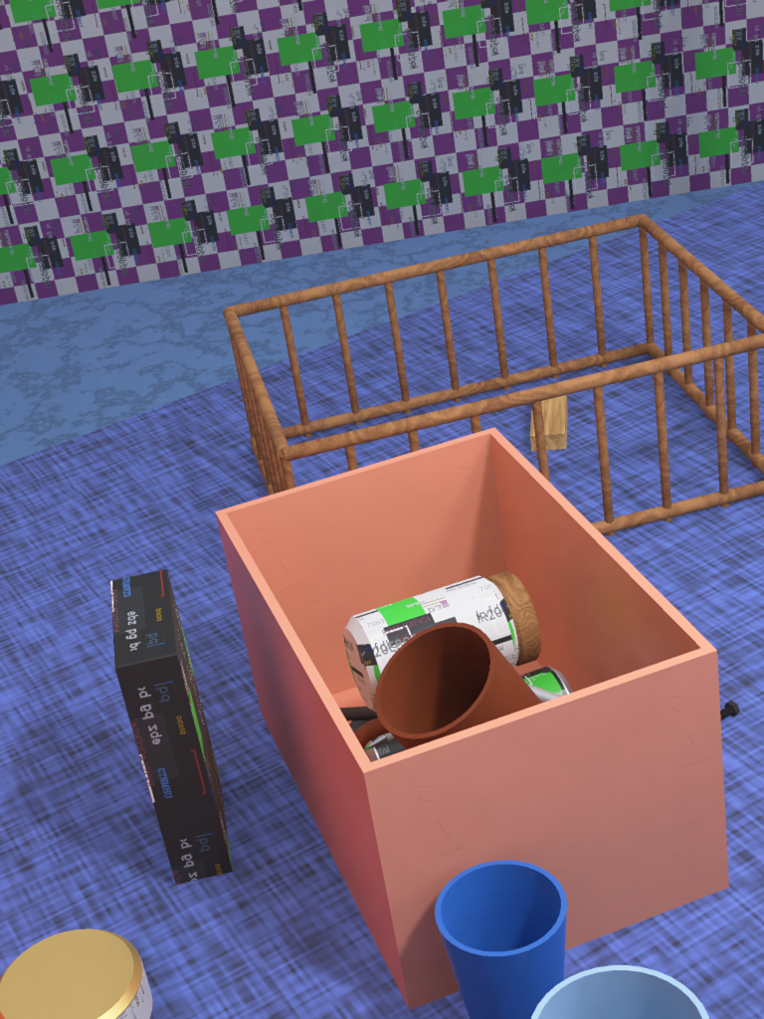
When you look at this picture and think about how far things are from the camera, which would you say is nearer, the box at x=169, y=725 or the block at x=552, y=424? The box
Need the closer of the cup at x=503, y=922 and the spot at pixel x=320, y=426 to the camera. The cup at x=503, y=922
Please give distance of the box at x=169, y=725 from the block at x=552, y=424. Approximately 58.4 cm
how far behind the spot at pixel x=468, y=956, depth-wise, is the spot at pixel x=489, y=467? Approximately 29.8 cm
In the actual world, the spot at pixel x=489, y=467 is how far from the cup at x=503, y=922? Approximately 34.6 cm
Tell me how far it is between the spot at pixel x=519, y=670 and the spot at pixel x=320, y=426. Approximately 43.4 cm
